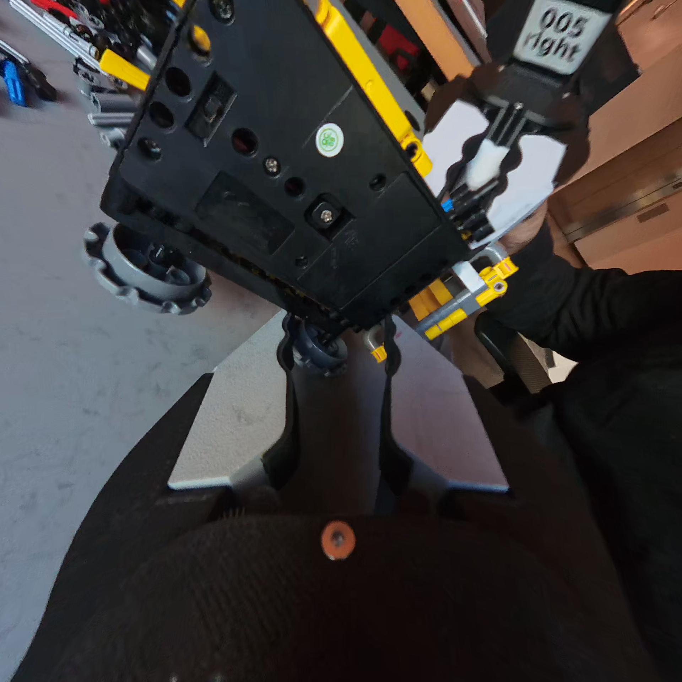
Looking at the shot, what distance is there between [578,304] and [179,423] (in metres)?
0.467

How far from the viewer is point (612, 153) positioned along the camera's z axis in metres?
3.977

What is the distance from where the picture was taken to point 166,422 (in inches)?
3.00

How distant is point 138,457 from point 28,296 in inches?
3.25

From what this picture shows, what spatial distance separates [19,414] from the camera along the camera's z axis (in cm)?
9.0

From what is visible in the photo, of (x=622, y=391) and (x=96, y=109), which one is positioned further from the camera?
(x=622, y=391)

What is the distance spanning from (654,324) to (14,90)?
20.00 inches

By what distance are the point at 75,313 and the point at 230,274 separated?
62mm

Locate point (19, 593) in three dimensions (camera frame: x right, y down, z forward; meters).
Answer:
(-0.089, 0.070, 0.079)

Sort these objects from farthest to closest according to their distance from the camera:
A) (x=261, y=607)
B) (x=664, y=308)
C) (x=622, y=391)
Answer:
(x=664, y=308) > (x=622, y=391) > (x=261, y=607)

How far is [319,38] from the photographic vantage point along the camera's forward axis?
6.1cm

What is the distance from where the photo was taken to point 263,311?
158 millimetres

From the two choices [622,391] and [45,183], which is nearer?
[45,183]

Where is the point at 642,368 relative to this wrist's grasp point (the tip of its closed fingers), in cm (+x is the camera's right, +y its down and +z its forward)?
(26.6, 4.0, 10.0)

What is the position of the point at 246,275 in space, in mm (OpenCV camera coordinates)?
(-34, -23, 102)

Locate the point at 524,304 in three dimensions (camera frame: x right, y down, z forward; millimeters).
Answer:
(248, -50, 387)

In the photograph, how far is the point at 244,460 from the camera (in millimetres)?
67

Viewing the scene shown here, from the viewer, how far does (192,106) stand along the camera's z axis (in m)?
0.066

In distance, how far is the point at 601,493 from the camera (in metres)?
0.218

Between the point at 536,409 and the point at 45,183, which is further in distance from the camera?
the point at 536,409

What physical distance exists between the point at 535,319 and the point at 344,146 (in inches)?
16.79

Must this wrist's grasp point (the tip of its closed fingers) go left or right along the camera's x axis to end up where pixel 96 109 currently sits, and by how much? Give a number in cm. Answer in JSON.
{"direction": "left", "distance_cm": 11.7}

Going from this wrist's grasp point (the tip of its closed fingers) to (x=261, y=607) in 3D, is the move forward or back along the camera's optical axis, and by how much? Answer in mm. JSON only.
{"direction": "back", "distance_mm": 110}

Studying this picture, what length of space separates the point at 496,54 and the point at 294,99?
1.189 meters

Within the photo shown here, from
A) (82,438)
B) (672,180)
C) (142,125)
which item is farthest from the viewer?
(672,180)

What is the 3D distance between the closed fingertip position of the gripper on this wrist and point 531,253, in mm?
280

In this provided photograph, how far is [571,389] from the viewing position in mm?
301
